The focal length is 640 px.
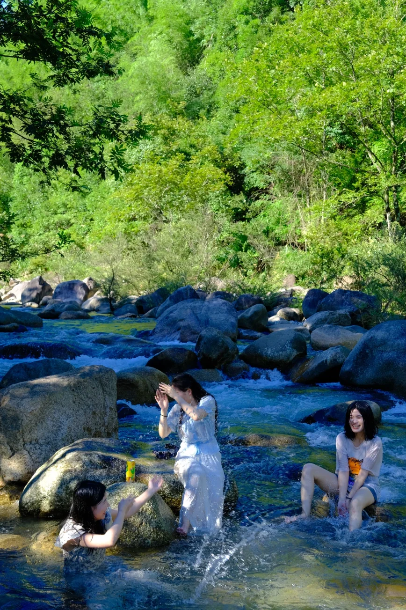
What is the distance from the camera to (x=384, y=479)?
22.6 ft

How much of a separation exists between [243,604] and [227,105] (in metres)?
32.2

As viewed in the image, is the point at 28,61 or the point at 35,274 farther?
the point at 35,274

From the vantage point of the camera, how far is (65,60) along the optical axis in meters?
7.66

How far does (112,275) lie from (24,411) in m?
19.1

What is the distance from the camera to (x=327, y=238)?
877 inches

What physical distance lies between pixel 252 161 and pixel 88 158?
23220mm

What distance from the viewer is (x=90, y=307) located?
24437mm

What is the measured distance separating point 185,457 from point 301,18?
2155 centimetres

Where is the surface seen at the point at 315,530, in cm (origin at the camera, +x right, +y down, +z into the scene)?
(97, 195, 550)

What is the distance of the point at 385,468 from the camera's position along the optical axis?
7238 millimetres

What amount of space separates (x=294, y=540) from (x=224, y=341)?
24.6ft

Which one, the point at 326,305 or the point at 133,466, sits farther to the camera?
the point at 326,305

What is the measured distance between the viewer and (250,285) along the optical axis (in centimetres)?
2250

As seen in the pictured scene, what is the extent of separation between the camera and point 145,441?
806 cm

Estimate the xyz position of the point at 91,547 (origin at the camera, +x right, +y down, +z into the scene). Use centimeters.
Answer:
(-75, 165, 435)

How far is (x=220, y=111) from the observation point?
3391 centimetres

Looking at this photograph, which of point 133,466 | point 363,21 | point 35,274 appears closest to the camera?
point 133,466

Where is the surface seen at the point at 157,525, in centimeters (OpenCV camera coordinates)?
(-36, 176, 513)

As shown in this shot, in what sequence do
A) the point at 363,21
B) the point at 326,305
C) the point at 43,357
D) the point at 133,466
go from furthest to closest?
the point at 363,21 → the point at 326,305 → the point at 43,357 → the point at 133,466

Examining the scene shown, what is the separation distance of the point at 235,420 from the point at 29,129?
4815 mm

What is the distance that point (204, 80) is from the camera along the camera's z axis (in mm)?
37050
